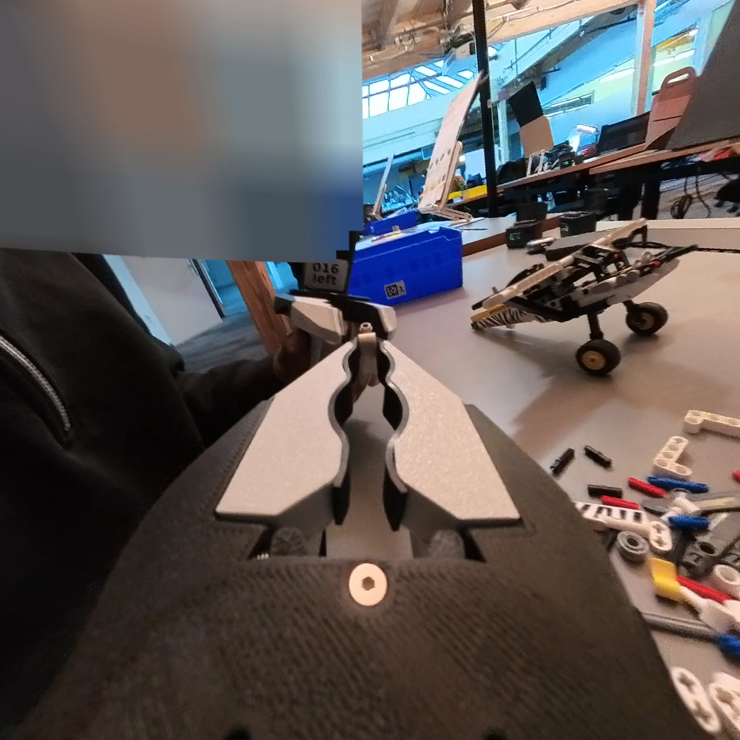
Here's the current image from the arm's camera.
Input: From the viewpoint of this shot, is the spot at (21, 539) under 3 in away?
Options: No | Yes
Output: No
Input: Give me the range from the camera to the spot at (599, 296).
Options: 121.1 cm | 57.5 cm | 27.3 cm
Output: 27.3 cm
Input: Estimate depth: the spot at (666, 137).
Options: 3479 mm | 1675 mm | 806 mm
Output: 1675 mm
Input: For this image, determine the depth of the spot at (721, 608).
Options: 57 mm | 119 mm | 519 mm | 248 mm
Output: 119 mm
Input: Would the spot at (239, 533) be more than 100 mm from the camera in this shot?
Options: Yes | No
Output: No
